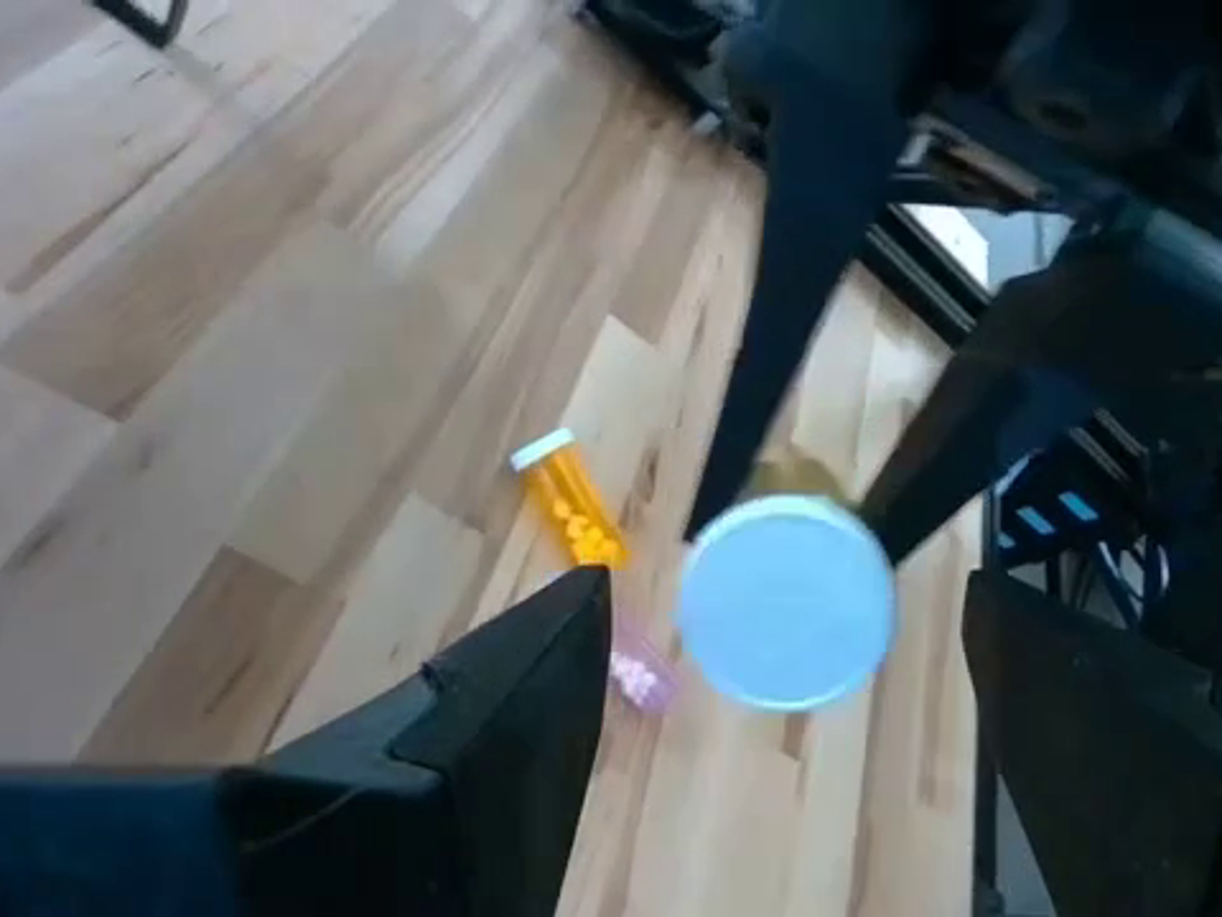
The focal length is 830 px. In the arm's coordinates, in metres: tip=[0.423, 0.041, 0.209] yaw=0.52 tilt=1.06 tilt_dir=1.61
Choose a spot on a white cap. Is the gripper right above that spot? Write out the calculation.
White cap: pixel (787, 571)
Where the gripper would land: (804, 609)
Offset right in the picture ≈ -0.007 m
Offset up in the picture ≈ 0.002 m
Picture right, in the arm's axes = (cos(yaw), sin(yaw)) = (cos(0.52), sin(0.52)) = (0.868, 0.497)
Picture up, in the arm's axes = (-sin(yaw), cos(yaw)) = (-0.497, 0.868)
Move = offset right · picture right + offset up · picture up = -0.007 · (0.868, 0.497) + 0.002 · (-0.497, 0.868) = (-0.007, -0.002) m
Target = tip + move = (0.423, 0.041) + (-0.007, -0.002) = (0.416, 0.039) m
Length of the move = √((-0.007)² + (-0.002)²) = 0.007 m
Lined up (within 0.02 m)? 0.007 < 0.02, so yes
